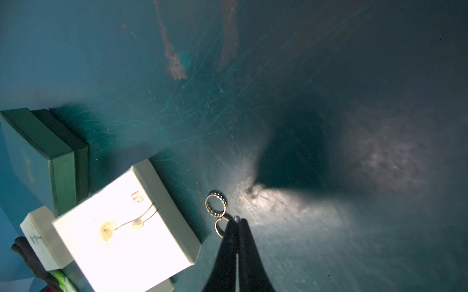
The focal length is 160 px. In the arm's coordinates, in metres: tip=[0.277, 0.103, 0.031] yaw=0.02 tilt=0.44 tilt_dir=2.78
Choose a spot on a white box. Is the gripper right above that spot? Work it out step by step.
White box: at (127, 258)
Where the gripper would land: (247, 208)
Offset right in the image ≈ -0.089 m
Offset up in the image ≈ -0.047 m
Image right, in the arm's axes = (cos(yaw), sin(yaw)) = (cos(0.02), sin(0.02)) = (1.000, 0.020)
Image up, in the arm's axes = (-sin(yaw), cos(yaw)) = (-0.020, 1.000)
Move = offset right × image right + offset up × image up = -0.089 × (1.000, 0.020) + (-0.047) × (-0.020, 1.000) = (-0.088, -0.049) m
Goal = tip + move = (0.277, 0.103) + (-0.088, -0.049) = (0.189, 0.054) m
Distance to move = √((-0.088)² + (-0.049)²) = 0.101 m
Lined up (within 0.02 m)? 0.101 ≥ 0.02, so no
